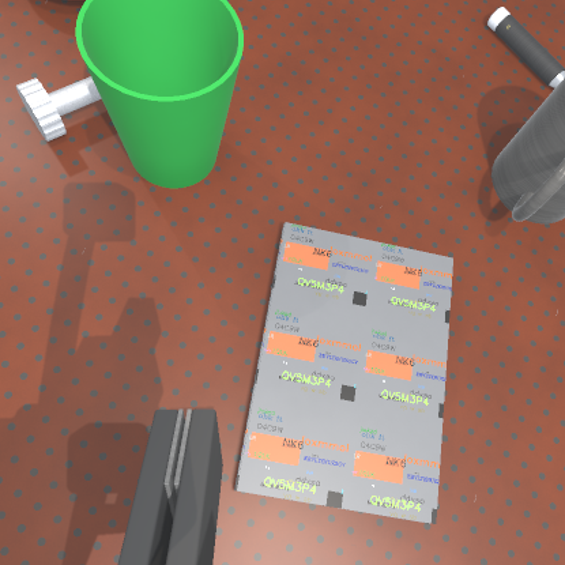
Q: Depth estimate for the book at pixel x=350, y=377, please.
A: ~34.9 centimeters
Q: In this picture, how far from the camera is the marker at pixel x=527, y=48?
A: ~47.5 centimeters
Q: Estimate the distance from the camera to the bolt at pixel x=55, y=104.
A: ~38.1 centimeters
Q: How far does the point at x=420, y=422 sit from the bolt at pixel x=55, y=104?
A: ~32.3 centimeters
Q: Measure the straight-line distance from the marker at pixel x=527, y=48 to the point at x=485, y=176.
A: ~13.0 centimeters
